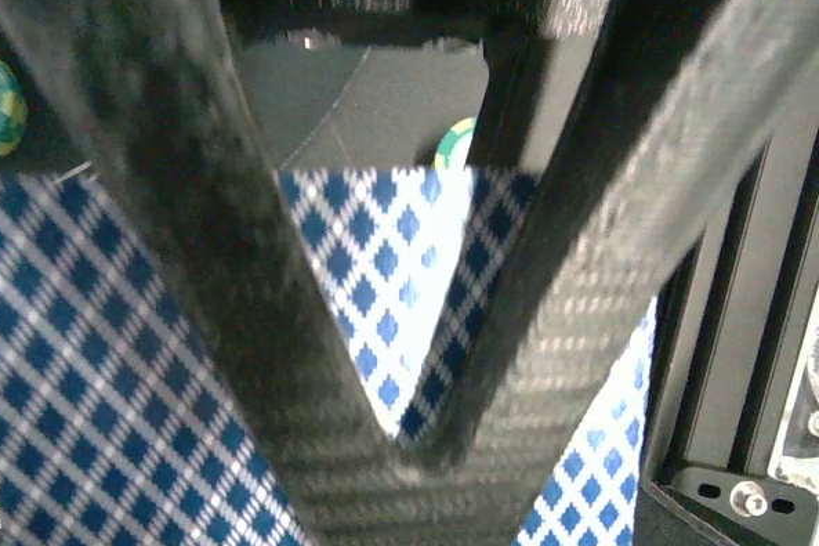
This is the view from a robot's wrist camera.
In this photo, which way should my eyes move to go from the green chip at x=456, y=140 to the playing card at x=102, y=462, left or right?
Left.

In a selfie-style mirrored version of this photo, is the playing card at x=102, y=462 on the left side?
No.

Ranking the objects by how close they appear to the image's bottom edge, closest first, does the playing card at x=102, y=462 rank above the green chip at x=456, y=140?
Yes.

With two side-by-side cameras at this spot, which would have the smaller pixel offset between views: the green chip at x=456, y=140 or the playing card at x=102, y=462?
The green chip.

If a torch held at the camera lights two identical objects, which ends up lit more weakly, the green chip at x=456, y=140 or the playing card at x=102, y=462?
The green chip.

